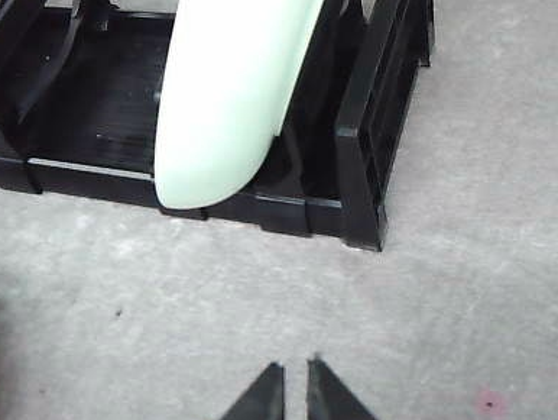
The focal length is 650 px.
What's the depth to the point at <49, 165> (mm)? Roughly 314 millimeters.
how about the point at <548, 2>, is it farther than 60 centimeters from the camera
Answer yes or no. No.
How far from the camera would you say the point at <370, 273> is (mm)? The point at <370, 273> sits about 269 millimeters away.
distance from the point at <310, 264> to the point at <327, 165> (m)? About 0.04 meters.
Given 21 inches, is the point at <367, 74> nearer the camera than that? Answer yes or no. Yes.
